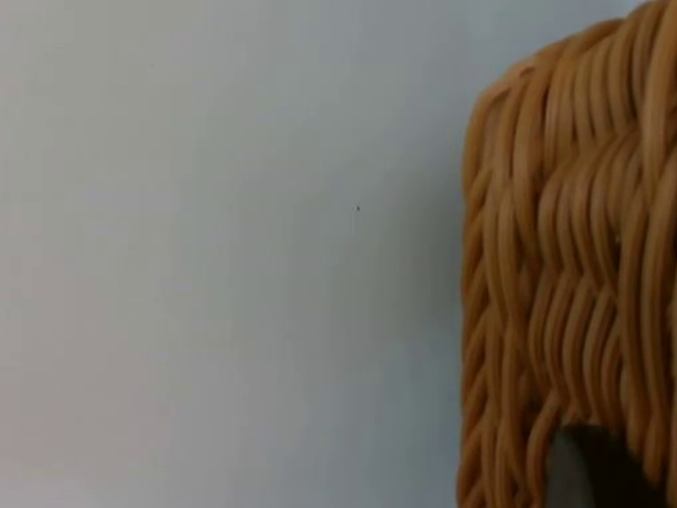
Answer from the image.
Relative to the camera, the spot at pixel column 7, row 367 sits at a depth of nineteen centimetres.
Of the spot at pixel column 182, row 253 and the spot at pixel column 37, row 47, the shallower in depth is the spot at pixel column 37, row 47.
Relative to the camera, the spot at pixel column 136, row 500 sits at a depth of twenty-two centimetres.
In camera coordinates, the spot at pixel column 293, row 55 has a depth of twenty-three centimetres.
